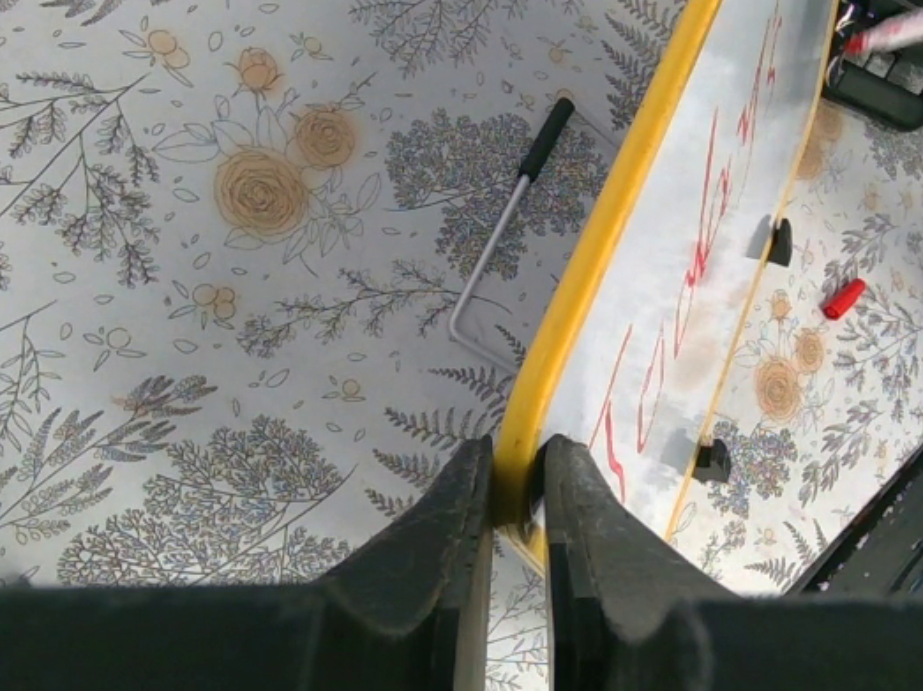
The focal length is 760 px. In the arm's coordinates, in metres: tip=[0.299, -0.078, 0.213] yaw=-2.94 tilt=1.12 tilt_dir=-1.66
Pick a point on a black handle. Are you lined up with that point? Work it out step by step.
Black handle: at (563, 108)
Spot straight below the gripper: (291, 477)
Gap right in the picture ≈ 0.132 m
Gap up in the picture ≈ 0.200 m
Picture right, in the arm's axes = (cos(yaw), sin(yaw)) = (cos(-2.94), sin(-2.94)) = (-0.980, -0.200)
Picture up, in the arm's axes = (-sin(yaw), cos(yaw)) = (0.200, -0.980)
Move = gap right * picture right + gap up * picture up = 0.132 * (-0.980, -0.200) + 0.200 * (0.200, -0.980) = (-0.089, -0.222) m
Goal = tip + move = (0.299, -0.078) + (-0.089, -0.222) = (0.210, -0.300) m
Length of the move = sqrt((-0.089)^2 + (-0.222)^2) = 0.239 m
Lined up (within 0.02 m)? 0.239 >= 0.02, so no
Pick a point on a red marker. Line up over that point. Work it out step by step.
Red marker: at (839, 304)
Spot straight below the gripper: (291, 477)
Gap right in the picture ≈ 0.355 m
Gap up in the picture ≈ 0.120 m
Picture right, in the arm's axes = (cos(yaw), sin(yaw)) = (cos(-2.94), sin(-2.94)) = (-0.980, -0.200)
Picture up, in the arm's axes = (-sin(yaw), cos(yaw)) = (0.200, -0.980)
Move = gap right * picture right + gap up * picture up = 0.355 * (-0.980, -0.200) + 0.120 * (0.200, -0.980) = (-0.324, -0.189) m
Goal = tip + move = (0.299, -0.078) + (-0.324, -0.189) = (-0.025, -0.267) m
Length of the move = sqrt((-0.324)^2 + (-0.189)^2) = 0.375 m
Lined up before the move (within 0.02 m)? 0.375 >= 0.02, so no
